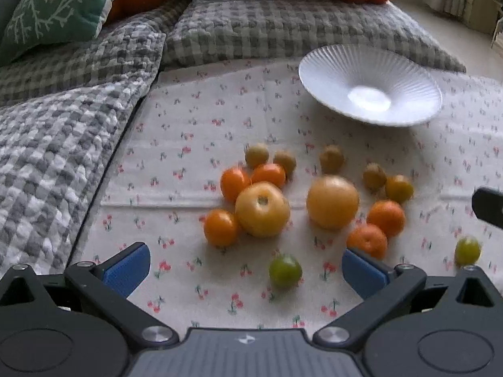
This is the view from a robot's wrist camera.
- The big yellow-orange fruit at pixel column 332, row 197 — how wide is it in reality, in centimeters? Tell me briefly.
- It's about 5.1 centimeters across.
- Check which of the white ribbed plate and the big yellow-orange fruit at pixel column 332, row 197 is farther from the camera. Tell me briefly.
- Looks like the white ribbed plate.
